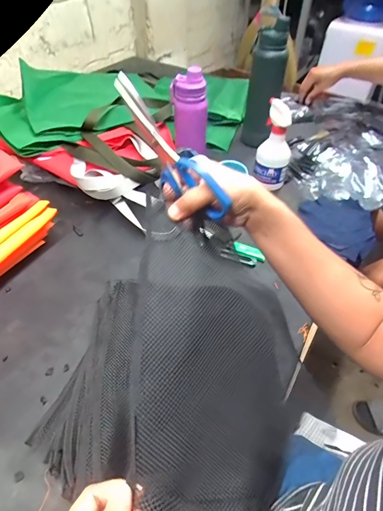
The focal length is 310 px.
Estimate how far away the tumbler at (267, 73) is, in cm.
80.3
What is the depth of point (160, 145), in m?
0.328
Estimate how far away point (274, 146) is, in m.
0.674
